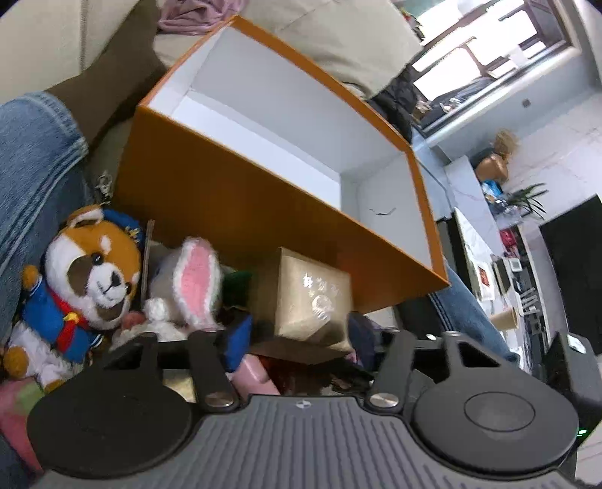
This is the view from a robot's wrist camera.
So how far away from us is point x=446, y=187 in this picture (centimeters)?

234.7 cm

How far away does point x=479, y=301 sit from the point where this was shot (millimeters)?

684 mm

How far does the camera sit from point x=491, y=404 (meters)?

0.048 m

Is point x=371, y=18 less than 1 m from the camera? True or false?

True

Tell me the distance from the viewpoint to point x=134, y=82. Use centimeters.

22.1 cm

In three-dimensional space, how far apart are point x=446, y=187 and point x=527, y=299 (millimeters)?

1279 mm

